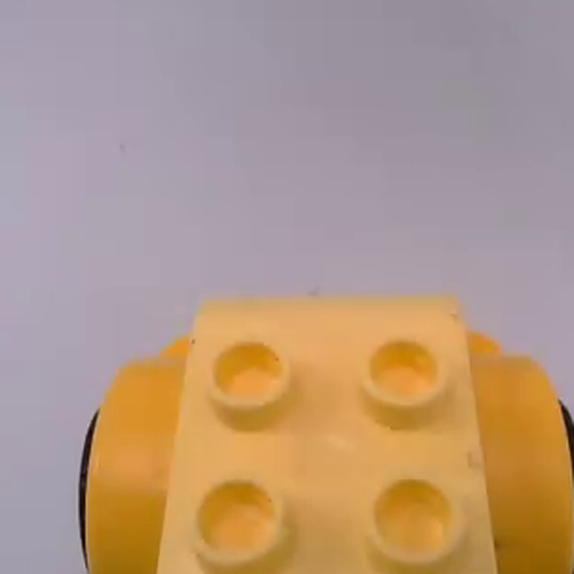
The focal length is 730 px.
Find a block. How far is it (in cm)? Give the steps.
Position in the image: (326, 495)
Edge pixels: (171, 458), (482, 458)
Span in pixels = 482 − 171 = 311 px
Real span ≈ 3.0 cm
Distance from the camera = focal length × real span / span in pixels = 730 × 3.0 / 311 = 7.0 cm
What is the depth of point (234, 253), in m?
0.14
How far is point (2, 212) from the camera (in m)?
0.15
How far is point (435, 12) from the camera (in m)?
0.19
